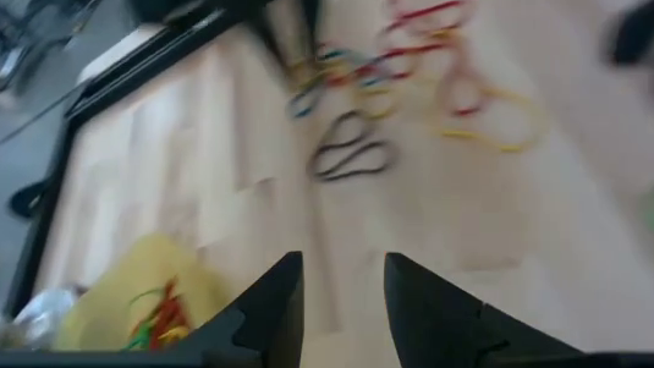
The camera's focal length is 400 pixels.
Q1. Is pixel 520,92 farther from the camera than pixel 620,344?
A1. yep

Q2. Estimate how far from the lens pixel 20,40 is. Give it in inches. Digits only.
A2. 148.9

Q3. How far does pixel 341,76 sit from pixel 246,132 (inches)? Digits only.
A3. 4.5

Q4. what depth is pixel 246,132 at
Give it in inches. Digits only.
A4. 16.5

Q5. Pixel 188,305 and pixel 234,119: which of them is farther from the lens?
A5. pixel 234,119

Q6. How far would I have to move to get from pixel 234,119 to pixel 520,92 in a straight line (inches)? Digits only.
A6. 11.2

Q7. I want to know how far pixel 341,76 is from the camera. Give it in inches. Digits only.
A7. 15.4

Q8. Estimate the distance that separates pixel 20,40 and pixel 188,305. Give it in inches. Digits only.
A8. 189.7

